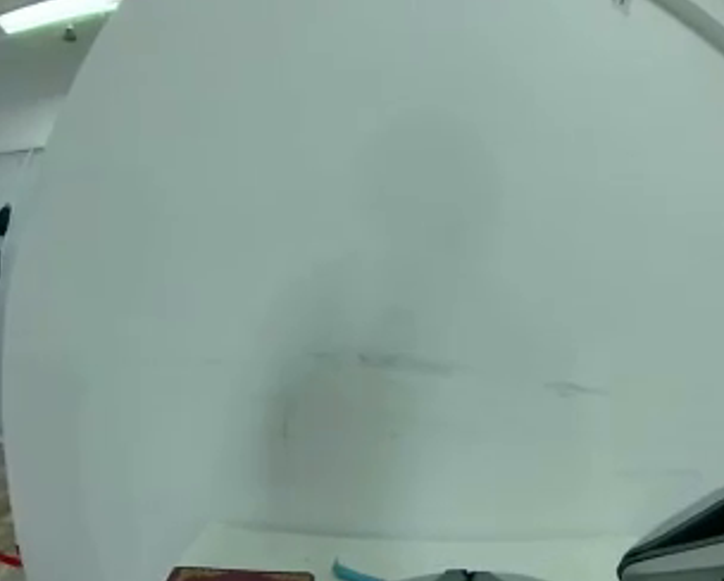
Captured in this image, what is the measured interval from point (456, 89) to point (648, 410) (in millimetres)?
671

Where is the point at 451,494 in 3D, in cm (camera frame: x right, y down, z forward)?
(12.9, 31.1, 47.9)

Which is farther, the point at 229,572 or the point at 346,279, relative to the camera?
the point at 346,279

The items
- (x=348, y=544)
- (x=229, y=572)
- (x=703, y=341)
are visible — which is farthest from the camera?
(x=703, y=341)

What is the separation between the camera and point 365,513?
1.561 ft

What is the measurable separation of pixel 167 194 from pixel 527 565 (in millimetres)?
784

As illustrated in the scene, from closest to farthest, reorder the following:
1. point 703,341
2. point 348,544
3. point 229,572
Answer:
1. point 229,572
2. point 348,544
3. point 703,341

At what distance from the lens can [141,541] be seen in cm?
47.0

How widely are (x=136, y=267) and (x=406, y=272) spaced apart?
403 mm

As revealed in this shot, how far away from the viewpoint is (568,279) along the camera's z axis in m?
0.540

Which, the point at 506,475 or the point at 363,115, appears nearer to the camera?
the point at 506,475

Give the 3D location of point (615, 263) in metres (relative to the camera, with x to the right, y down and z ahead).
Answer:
(0.434, -0.074, 0.547)

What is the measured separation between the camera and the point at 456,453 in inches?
19.33

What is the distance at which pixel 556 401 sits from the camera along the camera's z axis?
504 mm

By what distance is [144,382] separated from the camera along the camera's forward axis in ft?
1.697

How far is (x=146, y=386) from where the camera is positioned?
51.6cm

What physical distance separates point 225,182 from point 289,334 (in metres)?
0.250

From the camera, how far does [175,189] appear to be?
0.566m

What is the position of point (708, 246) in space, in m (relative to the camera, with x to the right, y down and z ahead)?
(0.701, -0.152, 0.560)

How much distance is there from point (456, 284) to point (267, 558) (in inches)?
18.61

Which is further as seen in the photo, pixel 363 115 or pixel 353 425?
pixel 363 115

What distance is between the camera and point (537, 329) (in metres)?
0.525

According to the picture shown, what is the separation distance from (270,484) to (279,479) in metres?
0.017
